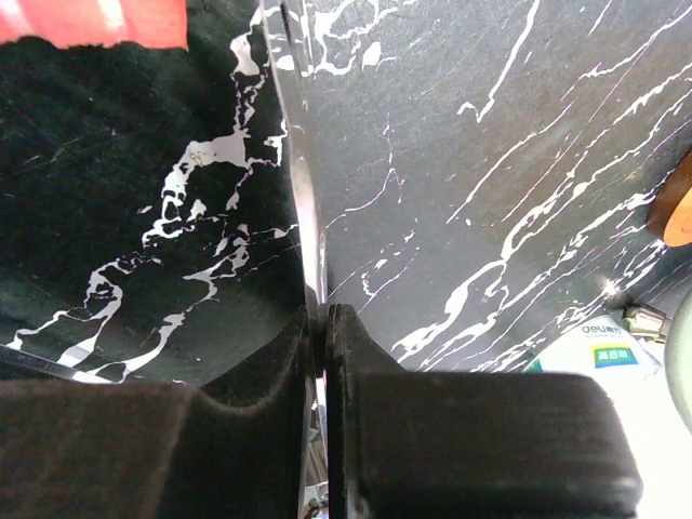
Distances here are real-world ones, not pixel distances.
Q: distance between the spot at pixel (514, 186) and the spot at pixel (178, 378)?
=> 137 millimetres
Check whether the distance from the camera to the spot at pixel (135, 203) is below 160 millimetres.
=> Yes
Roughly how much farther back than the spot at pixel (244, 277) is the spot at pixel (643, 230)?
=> 115 millimetres
